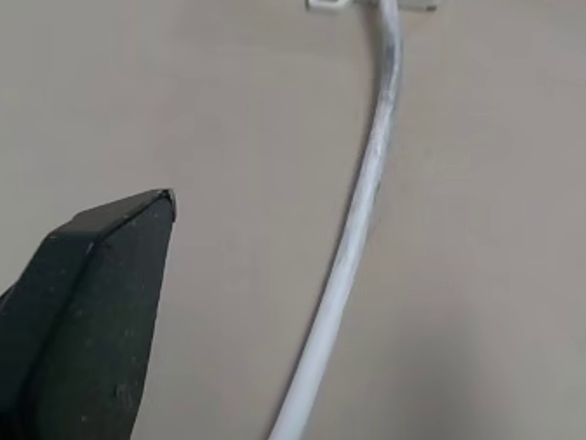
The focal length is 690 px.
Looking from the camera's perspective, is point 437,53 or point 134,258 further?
point 437,53

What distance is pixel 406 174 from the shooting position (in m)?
0.199

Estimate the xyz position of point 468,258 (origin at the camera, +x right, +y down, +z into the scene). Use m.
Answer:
(0.046, 0.010, 0.180)

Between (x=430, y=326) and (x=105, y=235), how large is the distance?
0.359ft

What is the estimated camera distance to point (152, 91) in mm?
229

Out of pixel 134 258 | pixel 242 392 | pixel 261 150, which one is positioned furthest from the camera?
pixel 261 150

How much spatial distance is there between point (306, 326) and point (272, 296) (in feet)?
0.041

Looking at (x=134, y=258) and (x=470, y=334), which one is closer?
(x=134, y=258)

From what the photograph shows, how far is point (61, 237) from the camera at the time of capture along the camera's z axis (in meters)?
0.078

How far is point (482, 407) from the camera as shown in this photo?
15.7 centimetres

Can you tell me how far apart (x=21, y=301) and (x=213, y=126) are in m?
0.154

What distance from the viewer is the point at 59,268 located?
0.239ft

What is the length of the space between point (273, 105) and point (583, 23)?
112mm

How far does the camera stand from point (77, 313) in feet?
0.230

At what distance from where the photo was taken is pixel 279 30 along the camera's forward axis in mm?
240

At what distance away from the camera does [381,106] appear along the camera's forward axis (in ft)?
0.682

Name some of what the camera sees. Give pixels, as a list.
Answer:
- cord (343,300)

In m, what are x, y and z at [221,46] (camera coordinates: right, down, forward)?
(-0.025, -0.061, 0.238)
